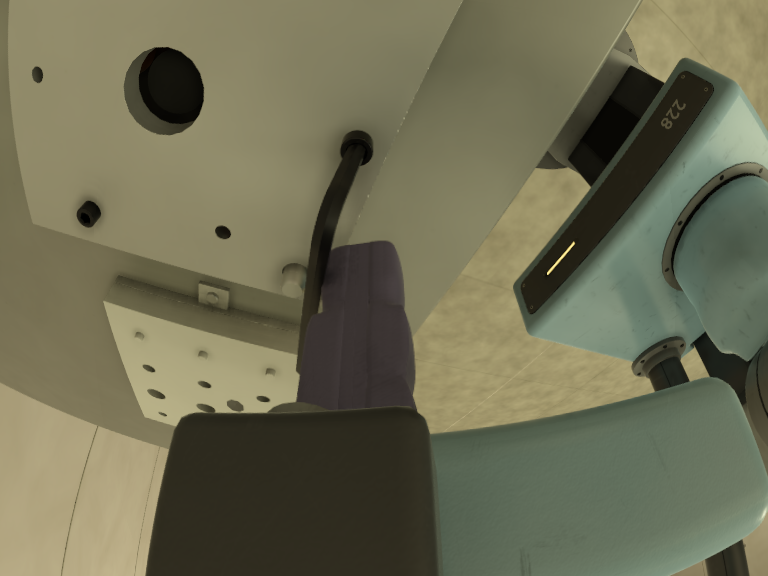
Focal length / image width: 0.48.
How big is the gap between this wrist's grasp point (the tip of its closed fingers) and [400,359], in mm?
45

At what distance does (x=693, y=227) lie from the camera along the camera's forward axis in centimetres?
24.3

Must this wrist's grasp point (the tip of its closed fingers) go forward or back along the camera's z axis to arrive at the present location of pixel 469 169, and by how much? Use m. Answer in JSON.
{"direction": "forward", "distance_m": 0.072}

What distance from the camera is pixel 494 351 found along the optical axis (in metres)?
1.816

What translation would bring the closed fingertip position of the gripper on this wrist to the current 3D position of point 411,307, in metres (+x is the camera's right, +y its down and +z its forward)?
(0.025, 0.023, 0.152)

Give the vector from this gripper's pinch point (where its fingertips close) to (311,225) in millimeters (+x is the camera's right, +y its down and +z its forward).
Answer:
(-21, -14, 12)

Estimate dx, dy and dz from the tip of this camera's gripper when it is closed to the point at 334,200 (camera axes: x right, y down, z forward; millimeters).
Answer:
(-7, -12, -32)

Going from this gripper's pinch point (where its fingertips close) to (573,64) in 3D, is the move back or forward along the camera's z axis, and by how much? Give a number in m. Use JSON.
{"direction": "forward", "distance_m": 0.025}

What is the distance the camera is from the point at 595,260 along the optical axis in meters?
0.299

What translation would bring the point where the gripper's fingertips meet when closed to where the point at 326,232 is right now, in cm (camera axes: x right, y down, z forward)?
(-0.9, -0.5, -3.1)

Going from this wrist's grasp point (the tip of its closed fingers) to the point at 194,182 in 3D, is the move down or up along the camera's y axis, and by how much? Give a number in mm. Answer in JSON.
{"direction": "up", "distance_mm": 28}

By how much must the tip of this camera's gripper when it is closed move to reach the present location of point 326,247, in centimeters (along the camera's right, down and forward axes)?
(-0.9, -0.1, -2.8)

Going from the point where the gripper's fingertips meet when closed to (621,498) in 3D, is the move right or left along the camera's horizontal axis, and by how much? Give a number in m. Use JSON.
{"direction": "right", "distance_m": 0.040}

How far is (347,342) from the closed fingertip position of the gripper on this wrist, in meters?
0.038

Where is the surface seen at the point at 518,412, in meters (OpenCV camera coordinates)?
(0.941, 0.871, 2.386)

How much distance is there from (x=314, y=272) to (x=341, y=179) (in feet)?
0.084

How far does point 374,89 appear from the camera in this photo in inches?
3.78

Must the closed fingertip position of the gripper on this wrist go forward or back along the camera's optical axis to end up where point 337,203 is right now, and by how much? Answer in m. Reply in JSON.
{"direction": "back", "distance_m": 0.031}
